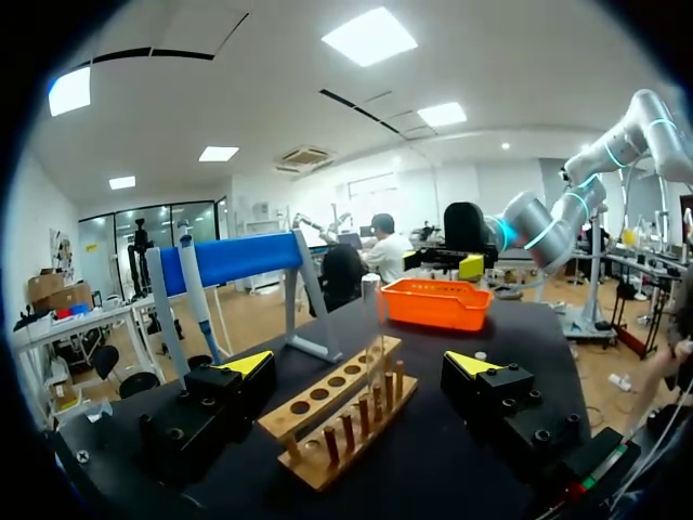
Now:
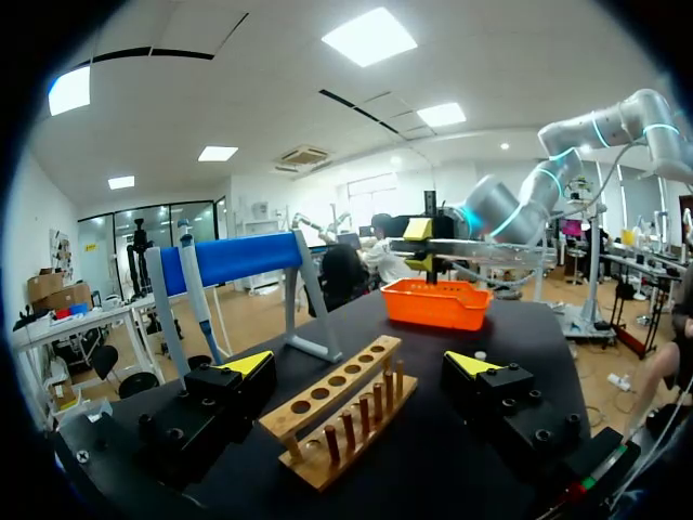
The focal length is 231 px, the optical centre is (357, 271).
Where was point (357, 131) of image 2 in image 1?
[358, 131]
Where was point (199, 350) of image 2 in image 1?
[200, 350]
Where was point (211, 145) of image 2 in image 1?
[212, 145]
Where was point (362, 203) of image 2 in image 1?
[363, 203]
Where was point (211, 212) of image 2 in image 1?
[212, 213]
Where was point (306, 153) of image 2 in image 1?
[307, 153]
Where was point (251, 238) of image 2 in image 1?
[252, 239]
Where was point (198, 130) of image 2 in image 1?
[199, 130]
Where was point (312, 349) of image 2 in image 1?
[312, 349]
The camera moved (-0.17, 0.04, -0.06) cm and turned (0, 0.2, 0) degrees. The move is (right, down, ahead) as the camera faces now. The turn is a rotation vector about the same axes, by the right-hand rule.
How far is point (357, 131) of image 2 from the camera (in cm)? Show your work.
Same point in image 1: (358, 131)
Lens distortion: too large to triangulate
Estimated depth: about 314.4 cm
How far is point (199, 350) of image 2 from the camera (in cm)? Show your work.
Same point in image 1: (200, 350)
Lens distortion: too large to triangulate
Estimated depth: about 193.8 cm
